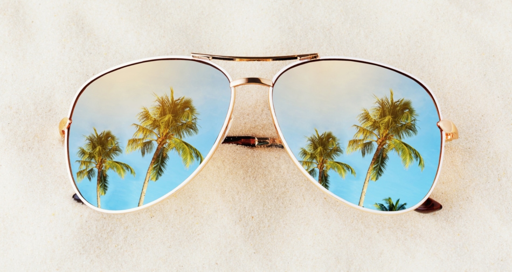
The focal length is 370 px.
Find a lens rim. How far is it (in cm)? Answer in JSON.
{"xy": [193, 173], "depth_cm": 12.7}
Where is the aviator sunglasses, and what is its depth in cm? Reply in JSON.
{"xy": [310, 118], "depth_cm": 13.2}
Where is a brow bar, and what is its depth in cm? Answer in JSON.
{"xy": [255, 58], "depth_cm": 13.7}
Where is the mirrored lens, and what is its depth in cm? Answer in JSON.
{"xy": [361, 131], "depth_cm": 12.9}
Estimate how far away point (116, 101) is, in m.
0.134
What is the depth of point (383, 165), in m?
0.127
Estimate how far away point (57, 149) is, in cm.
14.7
